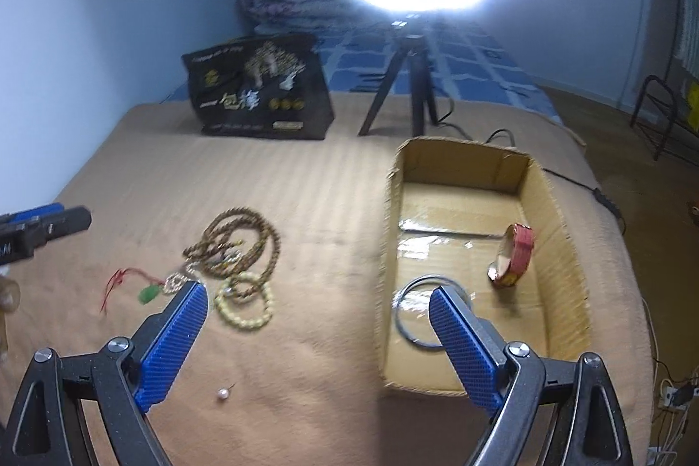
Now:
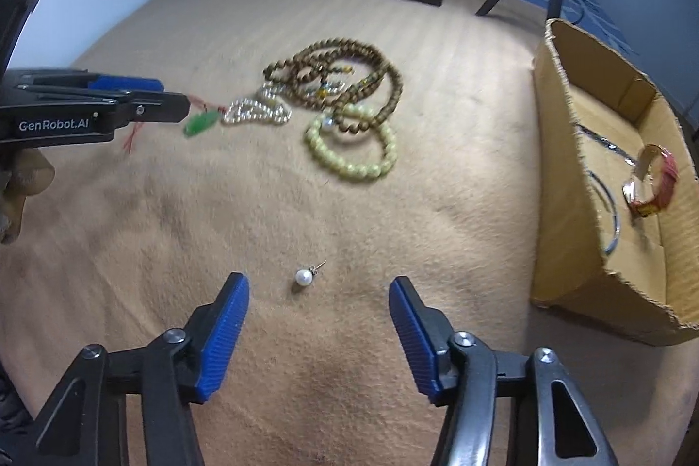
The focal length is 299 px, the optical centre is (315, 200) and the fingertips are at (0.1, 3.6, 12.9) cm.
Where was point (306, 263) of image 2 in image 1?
[224, 385]
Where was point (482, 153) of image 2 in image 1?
[339, 290]
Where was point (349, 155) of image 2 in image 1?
[243, 312]
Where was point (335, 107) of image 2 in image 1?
[232, 277]
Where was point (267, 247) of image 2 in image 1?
[200, 378]
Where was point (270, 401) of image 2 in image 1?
[217, 464]
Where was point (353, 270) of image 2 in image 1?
[252, 386]
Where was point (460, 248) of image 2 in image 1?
[319, 365]
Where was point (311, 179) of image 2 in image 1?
[222, 332]
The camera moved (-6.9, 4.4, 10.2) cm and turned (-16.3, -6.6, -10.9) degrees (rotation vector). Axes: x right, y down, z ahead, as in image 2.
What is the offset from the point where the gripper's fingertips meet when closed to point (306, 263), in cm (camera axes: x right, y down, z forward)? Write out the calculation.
Match in image 1: (224, 385)
Lens distortion: too large to triangulate
Depth ≈ 15.6 cm
Right of the camera = (x − centre x) × depth / focal length = (306 − 315) × 15.6 / 299 = -0.5 cm
Down from the camera = (y − centre y) × depth / focal length = (263 − 200) × 15.6 / 299 = 3.3 cm
From the fingertips = (right, down, depth) − fingertips = (-0.5, 3.3, 15.6) − (0.1, 3.6, 12.9) = (-0.6, -0.3, 2.7) cm
Would closing now pinch that exact spot? no
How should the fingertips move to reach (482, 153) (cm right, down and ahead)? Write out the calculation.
Match in image 1: (339, 290)
Lens distortion: too large to triangulate
Depth ≈ 17.9 cm
Right of the camera ≈ 11.4 cm
Down from the camera ≈ -3.2 cm
From the fingertips = (right, down, depth) − fingertips = (11.4, -3.2, 17.9) − (0.1, 3.6, 12.9) = (11.3, -6.8, 5.0) cm
Would closing now pinch that exact spot? no
